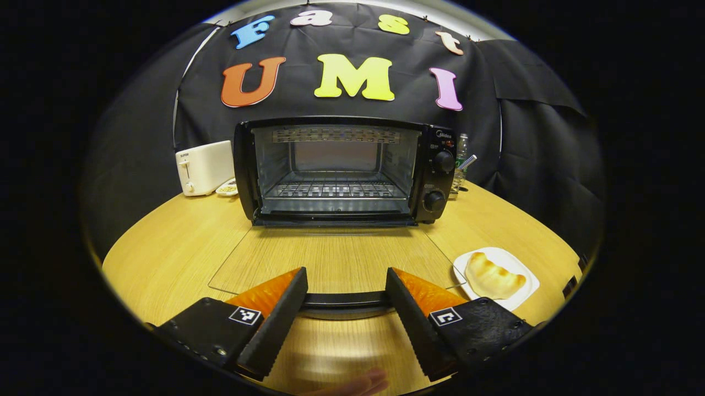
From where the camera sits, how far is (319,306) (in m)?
0.12

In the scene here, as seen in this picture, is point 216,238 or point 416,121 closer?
point 216,238

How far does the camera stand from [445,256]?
0.21 meters

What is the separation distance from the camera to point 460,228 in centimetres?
27.7

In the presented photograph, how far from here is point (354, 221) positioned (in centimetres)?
27.3

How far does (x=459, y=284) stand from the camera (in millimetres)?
157

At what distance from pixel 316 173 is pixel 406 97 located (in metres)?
0.54

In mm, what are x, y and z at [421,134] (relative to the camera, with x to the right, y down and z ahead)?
(97, -105, 211)

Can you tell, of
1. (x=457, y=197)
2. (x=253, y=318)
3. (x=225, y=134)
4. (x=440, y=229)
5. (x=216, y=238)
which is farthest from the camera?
(x=225, y=134)

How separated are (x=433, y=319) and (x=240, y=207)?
1.291ft

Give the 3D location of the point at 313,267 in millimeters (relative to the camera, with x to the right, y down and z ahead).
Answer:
(-45, 90, 198)

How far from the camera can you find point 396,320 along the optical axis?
12.7cm

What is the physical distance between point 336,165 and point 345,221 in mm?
203

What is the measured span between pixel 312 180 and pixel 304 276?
12.02 inches

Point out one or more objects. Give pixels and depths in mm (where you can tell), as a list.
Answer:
- wooden table (176, 247)
- toaster oven (336, 170): 426 mm

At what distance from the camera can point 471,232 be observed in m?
0.26

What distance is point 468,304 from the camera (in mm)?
64

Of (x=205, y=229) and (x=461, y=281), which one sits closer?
(x=461, y=281)
